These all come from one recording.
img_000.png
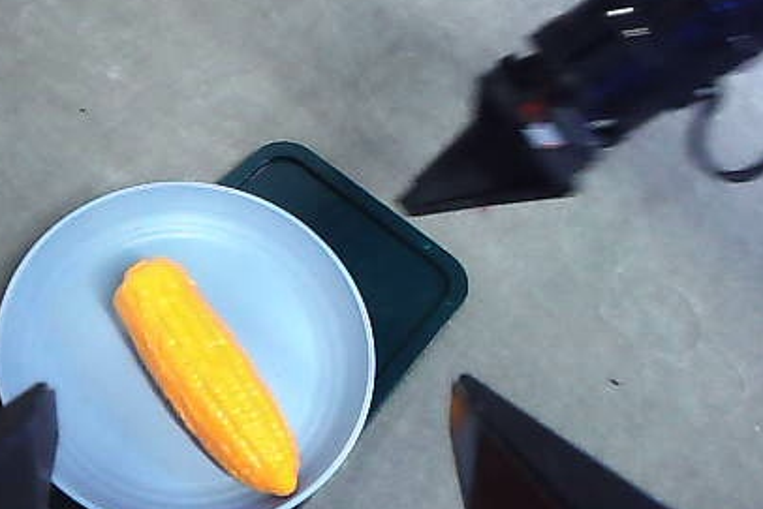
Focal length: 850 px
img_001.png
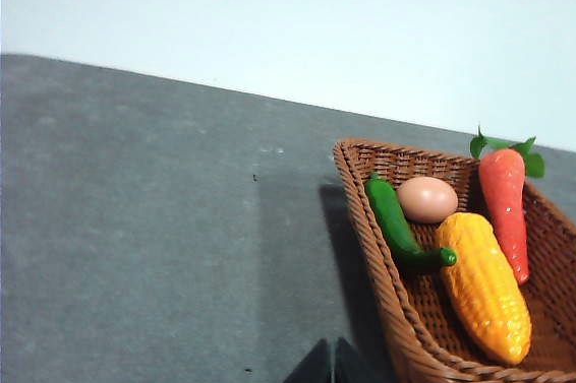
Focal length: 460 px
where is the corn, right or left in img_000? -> left
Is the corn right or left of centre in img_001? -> right
